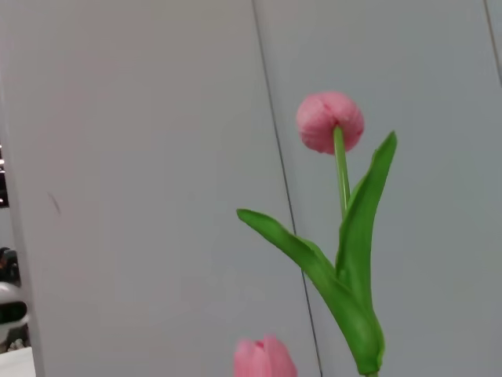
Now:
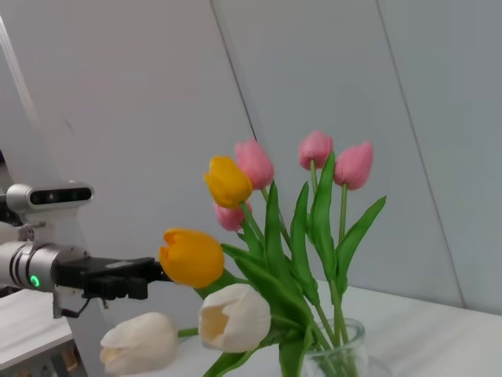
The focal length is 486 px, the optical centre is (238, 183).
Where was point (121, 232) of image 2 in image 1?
[97, 350]
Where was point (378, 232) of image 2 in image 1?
out of view
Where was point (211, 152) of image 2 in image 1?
[237, 254]
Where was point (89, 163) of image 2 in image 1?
[71, 253]
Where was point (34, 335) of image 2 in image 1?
out of view
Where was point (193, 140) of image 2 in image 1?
[215, 236]
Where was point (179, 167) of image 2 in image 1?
[191, 269]
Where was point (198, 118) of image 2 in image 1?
[226, 207]
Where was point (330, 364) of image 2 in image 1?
out of view
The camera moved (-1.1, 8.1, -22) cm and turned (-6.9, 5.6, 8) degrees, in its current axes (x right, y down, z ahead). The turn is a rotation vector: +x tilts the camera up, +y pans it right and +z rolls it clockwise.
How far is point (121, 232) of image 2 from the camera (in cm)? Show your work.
Match in image 1: (97, 350)
Lens distortion: small
Without the rotation = (97, 350) rotated by (6.9, -5.6, -8) degrees = (71, 312)
Disparity in y = 312 − 232 = 80 px
Pixels from centre = 312 − 183 = 129 px
Depth = (focal length × move down − pixels from centre × move ahead) / disparity = (486 × 8.1 − 129 × (-22)) / 80 = (3936.6 − (-2838)) / 80 = 6774.6 / 80 = 84.7 cm
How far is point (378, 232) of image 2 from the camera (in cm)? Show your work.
Match in image 1: out of view, so can't triangulate
Estimated depth ≈ 77.6 cm
